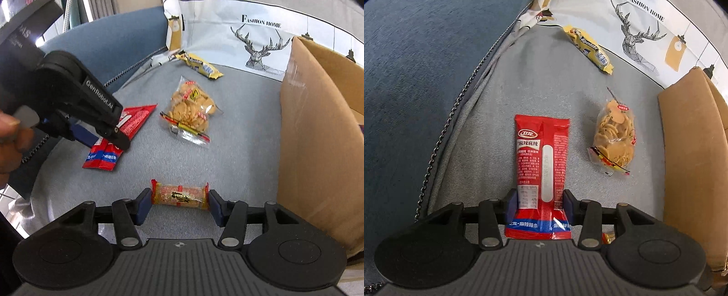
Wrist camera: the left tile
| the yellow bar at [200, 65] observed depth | 33.9 centimetres |
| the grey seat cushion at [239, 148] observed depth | 21.5 centimetres |
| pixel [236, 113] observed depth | 25.9 centimetres |
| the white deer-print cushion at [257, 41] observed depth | 39.1 centimetres |
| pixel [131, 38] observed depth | 30.9 centimetres |
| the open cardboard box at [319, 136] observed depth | 9.8 centimetres |
